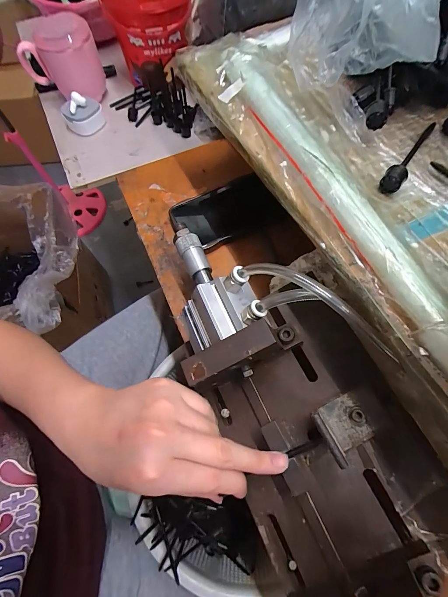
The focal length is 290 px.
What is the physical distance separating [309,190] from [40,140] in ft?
5.24

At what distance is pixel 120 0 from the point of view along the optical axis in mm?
382

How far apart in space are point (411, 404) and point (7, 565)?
319 mm

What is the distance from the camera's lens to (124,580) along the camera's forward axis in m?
0.35

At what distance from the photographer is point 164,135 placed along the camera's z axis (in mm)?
459

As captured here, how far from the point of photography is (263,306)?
218 mm

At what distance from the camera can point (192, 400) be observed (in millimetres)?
213

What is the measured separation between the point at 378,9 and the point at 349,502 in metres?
0.35

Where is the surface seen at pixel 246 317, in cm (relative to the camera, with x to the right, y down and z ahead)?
(1.7, 1.4, 22.2)

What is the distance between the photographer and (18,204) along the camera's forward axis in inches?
30.42

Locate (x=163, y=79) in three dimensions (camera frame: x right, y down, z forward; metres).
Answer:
(-0.096, -0.348, 0.467)

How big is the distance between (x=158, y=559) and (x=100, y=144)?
23.20 inches

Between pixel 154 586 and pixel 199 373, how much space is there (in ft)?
1.11

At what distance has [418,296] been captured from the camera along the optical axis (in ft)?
0.54

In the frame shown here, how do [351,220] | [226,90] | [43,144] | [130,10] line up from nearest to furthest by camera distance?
[351,220] < [226,90] < [130,10] < [43,144]

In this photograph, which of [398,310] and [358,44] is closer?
[398,310]

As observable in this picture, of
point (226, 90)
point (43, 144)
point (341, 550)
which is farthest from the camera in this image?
point (43, 144)

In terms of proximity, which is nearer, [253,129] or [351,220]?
[351,220]

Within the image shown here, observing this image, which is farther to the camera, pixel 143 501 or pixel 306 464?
pixel 143 501

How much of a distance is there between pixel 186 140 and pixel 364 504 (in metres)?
0.49

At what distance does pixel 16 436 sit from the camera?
0.26 meters

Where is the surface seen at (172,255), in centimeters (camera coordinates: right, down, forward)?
(-6.4, -5.3, 36.4)

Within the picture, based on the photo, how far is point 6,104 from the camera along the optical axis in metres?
1.22
